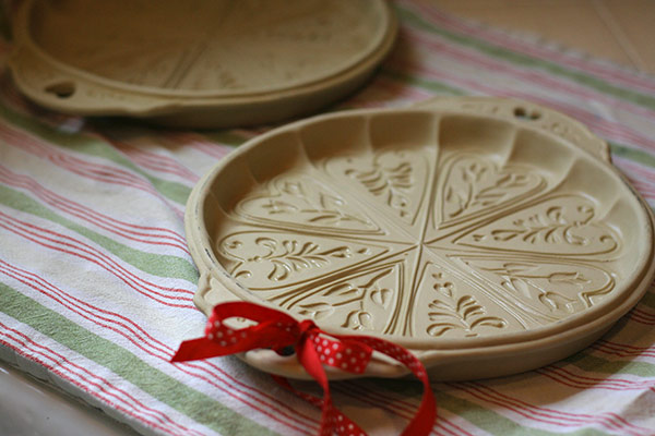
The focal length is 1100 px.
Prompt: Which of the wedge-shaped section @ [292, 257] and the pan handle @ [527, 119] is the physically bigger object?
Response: The pan handle.

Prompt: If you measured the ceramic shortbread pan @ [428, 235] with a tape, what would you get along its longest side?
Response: 10.1 inches.

